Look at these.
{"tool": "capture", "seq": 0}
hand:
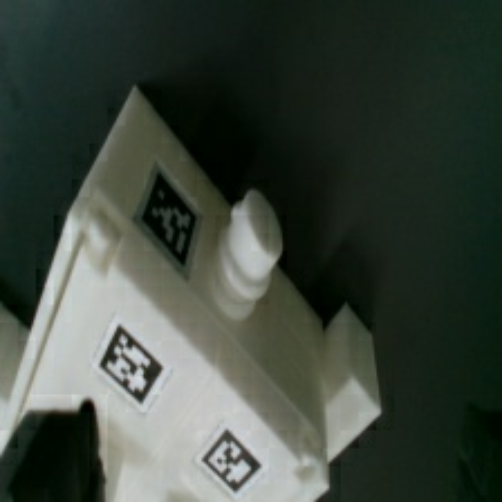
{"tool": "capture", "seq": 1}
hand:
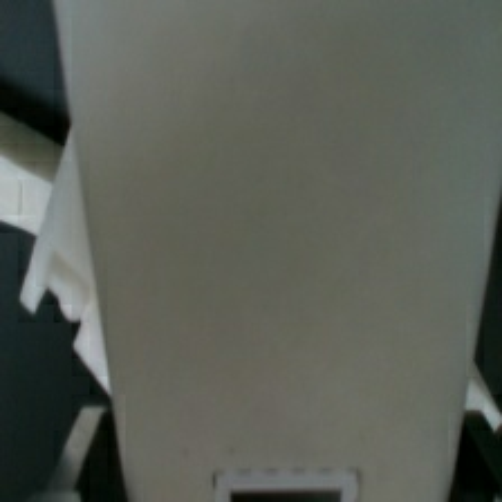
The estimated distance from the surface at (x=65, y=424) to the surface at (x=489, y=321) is 316 mm.
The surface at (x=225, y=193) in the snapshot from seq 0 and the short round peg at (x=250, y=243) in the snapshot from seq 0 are 43 mm apart.
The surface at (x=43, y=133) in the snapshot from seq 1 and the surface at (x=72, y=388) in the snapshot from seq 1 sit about 106 mm from each other.
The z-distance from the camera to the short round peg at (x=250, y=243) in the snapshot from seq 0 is 140 mm.
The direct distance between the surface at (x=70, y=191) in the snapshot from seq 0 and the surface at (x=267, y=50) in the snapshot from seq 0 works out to 114 mm.
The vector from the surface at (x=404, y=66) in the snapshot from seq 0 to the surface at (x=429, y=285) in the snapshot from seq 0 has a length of 71 mm.
